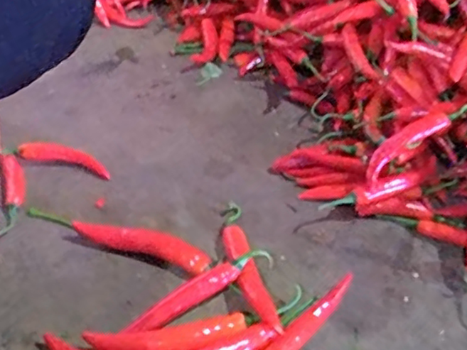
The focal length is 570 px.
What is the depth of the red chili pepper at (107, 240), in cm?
56.0
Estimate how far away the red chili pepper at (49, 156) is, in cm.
64.8
